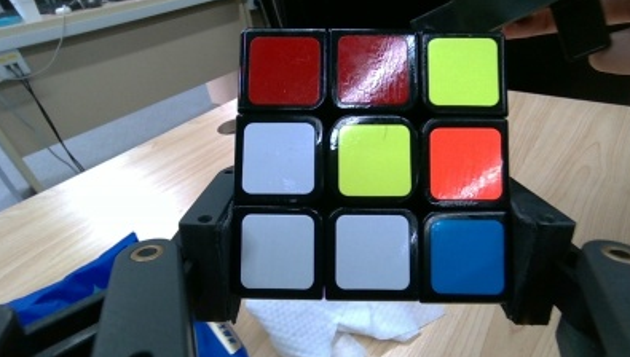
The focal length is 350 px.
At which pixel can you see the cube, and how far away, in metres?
(375, 161), 0.079 metres

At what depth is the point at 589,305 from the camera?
0.196 ft

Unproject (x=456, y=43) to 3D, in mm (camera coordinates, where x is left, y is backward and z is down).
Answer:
(-33, -79, -31)

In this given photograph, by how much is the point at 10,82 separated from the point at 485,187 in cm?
158.3

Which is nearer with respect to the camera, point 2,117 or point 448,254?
point 448,254

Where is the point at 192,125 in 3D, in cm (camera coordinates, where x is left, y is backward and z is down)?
(17.7, -50.4, -7.7)

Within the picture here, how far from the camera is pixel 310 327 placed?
0.665 ft

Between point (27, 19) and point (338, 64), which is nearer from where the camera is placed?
point (338, 64)

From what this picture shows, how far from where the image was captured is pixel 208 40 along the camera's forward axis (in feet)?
5.541

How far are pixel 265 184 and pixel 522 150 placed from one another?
343mm

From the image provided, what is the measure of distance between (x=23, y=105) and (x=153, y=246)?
155.3 cm

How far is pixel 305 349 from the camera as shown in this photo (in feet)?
0.629

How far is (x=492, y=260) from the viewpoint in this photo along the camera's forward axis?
77 millimetres

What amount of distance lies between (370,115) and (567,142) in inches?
14.14

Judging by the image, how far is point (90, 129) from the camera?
1421mm

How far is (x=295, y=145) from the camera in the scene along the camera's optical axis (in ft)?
0.262

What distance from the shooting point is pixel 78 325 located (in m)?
0.067
